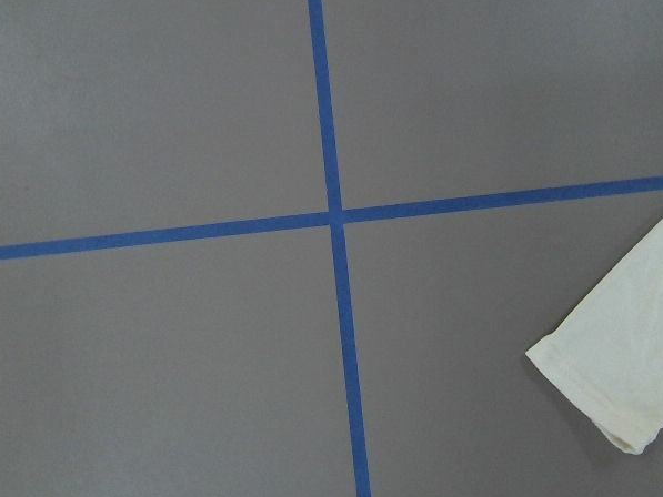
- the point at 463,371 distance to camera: 14.4 in
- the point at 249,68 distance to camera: 15.0 in
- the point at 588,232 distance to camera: 14.5 in
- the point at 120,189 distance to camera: 15.0 in
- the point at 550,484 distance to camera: 14.2 in
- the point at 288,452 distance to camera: 14.4 in
